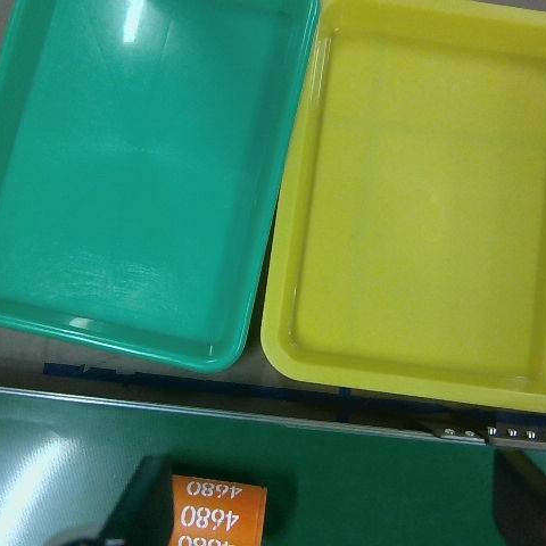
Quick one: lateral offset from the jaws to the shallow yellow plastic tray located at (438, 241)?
Right by 113 mm.

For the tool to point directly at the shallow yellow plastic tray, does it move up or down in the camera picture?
Up.

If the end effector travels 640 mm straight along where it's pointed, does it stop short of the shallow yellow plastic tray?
No.

